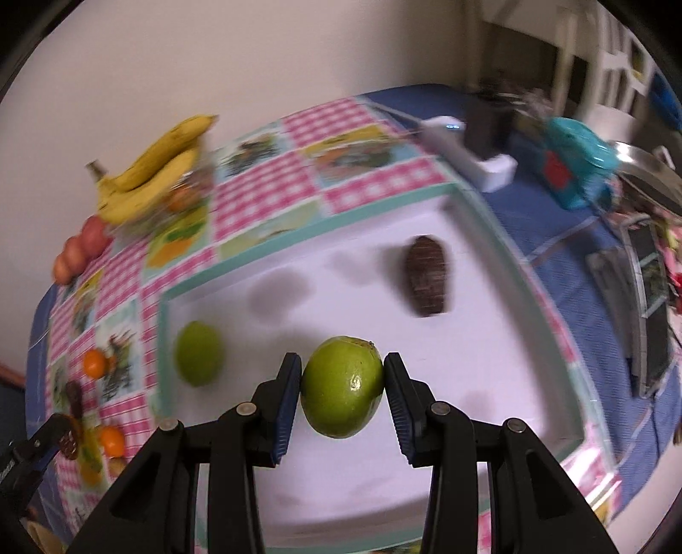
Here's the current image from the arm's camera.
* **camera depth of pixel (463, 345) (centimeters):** 16.7
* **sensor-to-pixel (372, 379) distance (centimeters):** 10.3
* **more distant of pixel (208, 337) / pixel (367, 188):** pixel (367, 188)
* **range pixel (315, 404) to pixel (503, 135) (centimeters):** 26.9
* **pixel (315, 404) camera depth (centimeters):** 10.1
